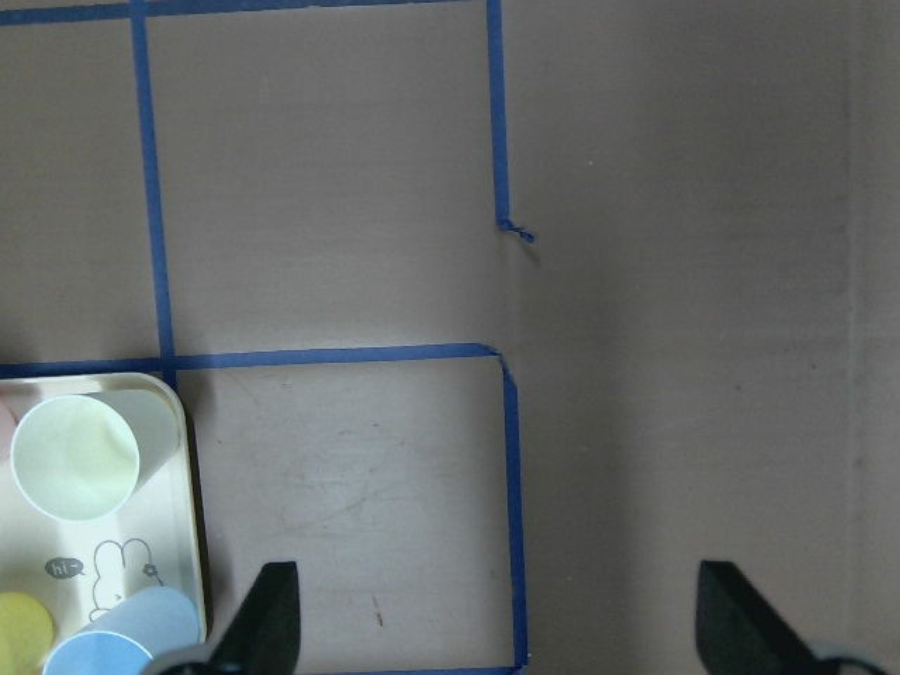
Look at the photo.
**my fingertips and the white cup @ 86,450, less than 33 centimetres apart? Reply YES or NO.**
NO

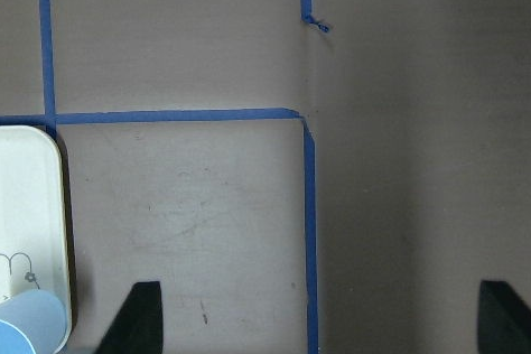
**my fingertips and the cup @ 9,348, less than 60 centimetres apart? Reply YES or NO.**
YES

